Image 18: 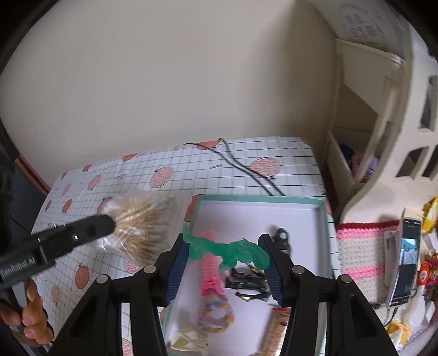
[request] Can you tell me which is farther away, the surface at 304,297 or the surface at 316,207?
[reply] The surface at 316,207
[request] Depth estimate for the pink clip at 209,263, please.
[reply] 23.9 cm
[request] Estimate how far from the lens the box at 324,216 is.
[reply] 24.5 cm
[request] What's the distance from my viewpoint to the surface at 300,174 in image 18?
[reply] 34.0 cm
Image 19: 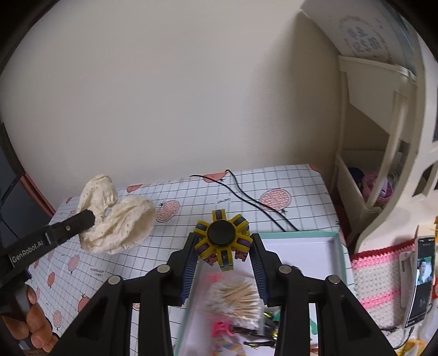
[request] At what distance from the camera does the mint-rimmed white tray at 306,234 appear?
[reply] 29.4 cm
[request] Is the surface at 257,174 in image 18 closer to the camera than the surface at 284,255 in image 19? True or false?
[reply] False
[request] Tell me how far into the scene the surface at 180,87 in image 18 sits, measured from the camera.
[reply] 37.8 cm
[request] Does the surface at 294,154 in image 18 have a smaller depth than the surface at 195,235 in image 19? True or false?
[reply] False
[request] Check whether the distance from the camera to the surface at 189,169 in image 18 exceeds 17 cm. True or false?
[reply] True
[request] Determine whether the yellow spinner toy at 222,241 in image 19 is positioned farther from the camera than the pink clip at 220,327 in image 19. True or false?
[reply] False
